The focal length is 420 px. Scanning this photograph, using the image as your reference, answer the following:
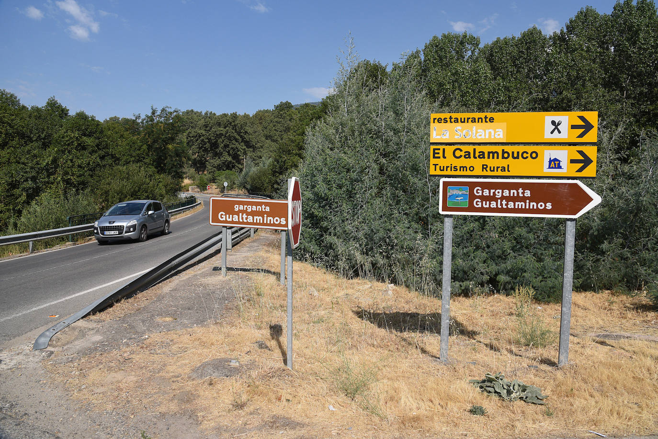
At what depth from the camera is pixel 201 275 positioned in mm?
10133

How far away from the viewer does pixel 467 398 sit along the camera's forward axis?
429cm

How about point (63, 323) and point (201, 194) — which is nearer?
point (63, 323)

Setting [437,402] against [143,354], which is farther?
[143,354]

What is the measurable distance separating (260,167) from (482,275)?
175ft

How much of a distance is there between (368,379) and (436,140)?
3.34 m

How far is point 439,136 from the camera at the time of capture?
5.89m

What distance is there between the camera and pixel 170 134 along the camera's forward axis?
5125 centimetres

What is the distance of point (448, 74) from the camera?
37.9 metres

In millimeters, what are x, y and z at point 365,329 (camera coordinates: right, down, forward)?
(586, 1785, 6773)

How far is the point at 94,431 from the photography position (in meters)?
3.69

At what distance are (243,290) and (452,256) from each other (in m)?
4.96

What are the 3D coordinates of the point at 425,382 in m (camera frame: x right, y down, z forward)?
(1.09, 1.84, 4.73)

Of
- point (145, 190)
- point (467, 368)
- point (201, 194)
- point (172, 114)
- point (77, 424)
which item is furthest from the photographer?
point (201, 194)

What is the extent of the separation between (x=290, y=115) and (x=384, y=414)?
79.0m

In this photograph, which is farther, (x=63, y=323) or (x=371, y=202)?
(x=371, y=202)

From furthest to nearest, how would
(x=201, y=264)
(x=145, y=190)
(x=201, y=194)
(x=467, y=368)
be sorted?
(x=201, y=194), (x=145, y=190), (x=201, y=264), (x=467, y=368)

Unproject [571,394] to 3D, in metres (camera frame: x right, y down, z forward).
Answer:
(2.58, 1.86, 4.45)

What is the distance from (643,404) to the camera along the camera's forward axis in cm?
411

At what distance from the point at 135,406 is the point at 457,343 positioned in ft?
14.6

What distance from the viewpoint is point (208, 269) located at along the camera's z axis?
11039 millimetres

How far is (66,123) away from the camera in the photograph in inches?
1612

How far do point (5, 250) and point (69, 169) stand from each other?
22611mm
